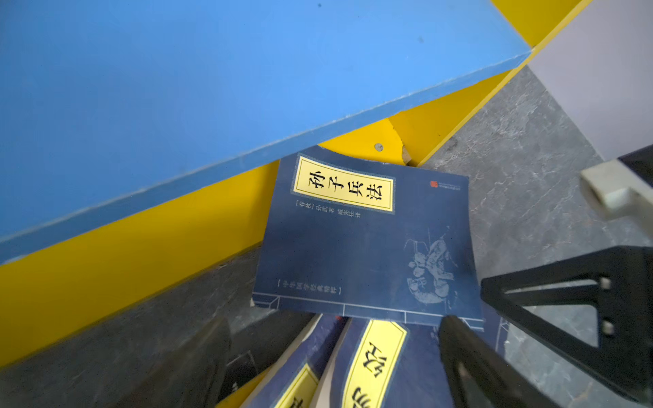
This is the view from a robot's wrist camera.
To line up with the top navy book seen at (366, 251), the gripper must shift right.
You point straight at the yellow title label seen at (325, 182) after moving zero centimetres to the left and one centimetre up.
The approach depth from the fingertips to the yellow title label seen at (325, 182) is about thirteen centimetres.
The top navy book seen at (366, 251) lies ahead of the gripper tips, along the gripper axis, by nine centimetres.
